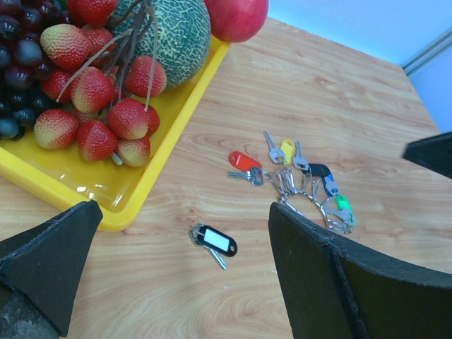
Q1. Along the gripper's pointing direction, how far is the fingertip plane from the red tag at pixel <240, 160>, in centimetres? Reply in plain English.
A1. In the pointing direction, the distance still to close between the jaws and the red tag at pixel <240, 160> is 17.7 cm.

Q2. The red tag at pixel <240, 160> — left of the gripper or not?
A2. No.

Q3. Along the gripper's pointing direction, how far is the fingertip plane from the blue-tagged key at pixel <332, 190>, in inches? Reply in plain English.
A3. Looking down the gripper's axis, the fingertips are behind the blue-tagged key at pixel <332, 190> by 7.0 in.

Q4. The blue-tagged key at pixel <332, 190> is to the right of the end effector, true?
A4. Yes.

